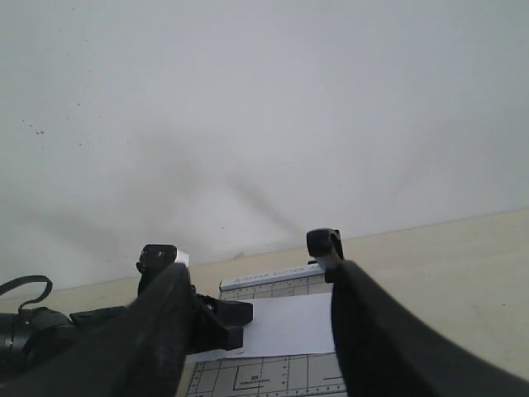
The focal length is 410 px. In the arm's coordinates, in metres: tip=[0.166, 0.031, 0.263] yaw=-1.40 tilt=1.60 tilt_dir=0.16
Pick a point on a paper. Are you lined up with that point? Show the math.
Paper: pixel (291, 326)
Where the gripper would land, going straight down: below the image
Gap right in the image ≈ -0.031 m
Gap up in the image ≈ 0.310 m
Image right, in the arm's axes = (cos(yaw), sin(yaw)) = (cos(-1.40), sin(-1.40)) = (0.170, -0.985)
Image up, in the arm's axes = (-sin(yaw), cos(yaw)) = (0.985, 0.170)
Move = gap right × image right + gap up × image up = -0.031 × (0.170, -0.985) + 0.310 × (0.985, 0.170) = (0.300, 0.083) m
Target = tip + move = (0.166, 0.031) + (0.300, 0.083) = (0.466, 0.114) m
Distance to move = √(0.300² + 0.083²) = 0.311 m
Lined up (within 0.02 m)? 0.311 ≥ 0.02, so no
